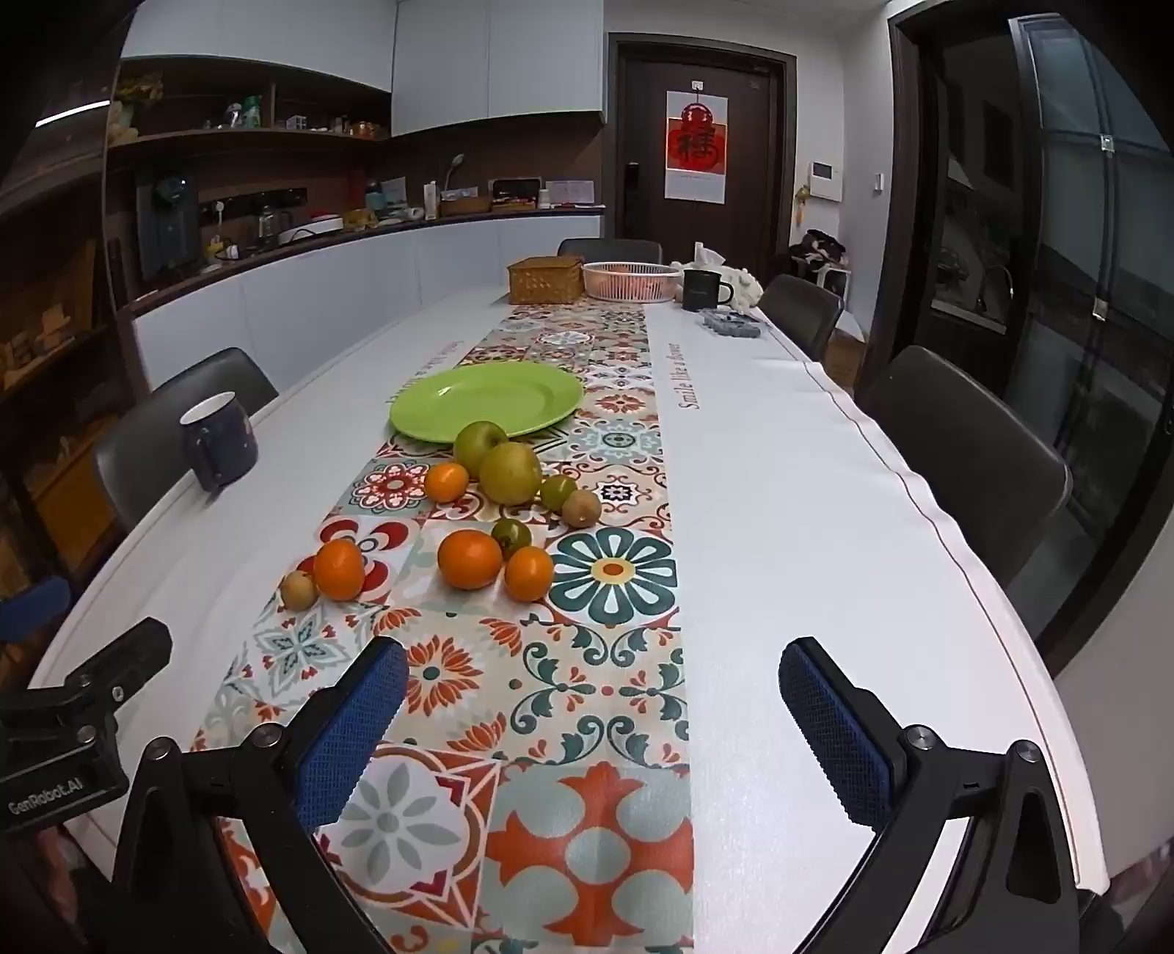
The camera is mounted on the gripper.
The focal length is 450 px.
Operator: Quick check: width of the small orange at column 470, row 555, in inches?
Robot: 1.7in.
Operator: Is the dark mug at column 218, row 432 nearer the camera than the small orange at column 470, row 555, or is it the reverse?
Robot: The small orange.
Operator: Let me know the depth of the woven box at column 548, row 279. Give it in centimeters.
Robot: 97.7cm.
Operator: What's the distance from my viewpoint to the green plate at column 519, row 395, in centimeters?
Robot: 53.4cm.
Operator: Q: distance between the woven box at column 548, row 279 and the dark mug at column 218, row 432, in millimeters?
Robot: 823mm.
